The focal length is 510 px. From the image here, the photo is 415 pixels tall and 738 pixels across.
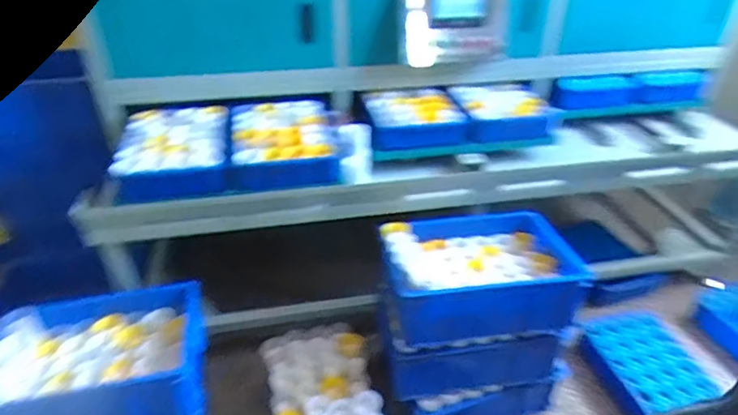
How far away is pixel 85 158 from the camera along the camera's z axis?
180.5cm

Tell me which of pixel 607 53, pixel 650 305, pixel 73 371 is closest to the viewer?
pixel 73 371

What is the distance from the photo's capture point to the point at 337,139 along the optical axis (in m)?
1.461

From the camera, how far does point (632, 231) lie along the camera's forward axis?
215.5 centimetres

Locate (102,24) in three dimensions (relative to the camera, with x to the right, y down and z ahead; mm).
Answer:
(-820, -563, 1577)

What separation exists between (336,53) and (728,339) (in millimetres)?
1651

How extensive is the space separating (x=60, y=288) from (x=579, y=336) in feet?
5.993

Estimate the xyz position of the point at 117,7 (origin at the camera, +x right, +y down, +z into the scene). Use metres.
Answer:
(-0.765, -0.609, 1.562)

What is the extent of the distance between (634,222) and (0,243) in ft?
8.722

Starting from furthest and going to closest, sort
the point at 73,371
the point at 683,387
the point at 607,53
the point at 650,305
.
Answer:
the point at 607,53, the point at 650,305, the point at 683,387, the point at 73,371

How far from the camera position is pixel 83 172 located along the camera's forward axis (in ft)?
5.999

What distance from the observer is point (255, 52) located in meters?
1.692

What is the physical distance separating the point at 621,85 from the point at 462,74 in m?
0.726

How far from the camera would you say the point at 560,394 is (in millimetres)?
1548

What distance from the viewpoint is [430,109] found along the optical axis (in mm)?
1648

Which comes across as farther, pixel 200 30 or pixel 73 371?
pixel 200 30

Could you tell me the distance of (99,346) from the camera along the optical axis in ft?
4.210

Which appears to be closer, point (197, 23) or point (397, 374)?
point (397, 374)

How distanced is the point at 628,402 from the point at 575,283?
0.524 m

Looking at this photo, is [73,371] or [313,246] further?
[313,246]

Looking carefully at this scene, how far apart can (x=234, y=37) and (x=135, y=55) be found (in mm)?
325

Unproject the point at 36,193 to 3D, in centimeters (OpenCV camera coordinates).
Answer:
(-119.8, -5.1, 185.0)

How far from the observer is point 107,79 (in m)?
1.640
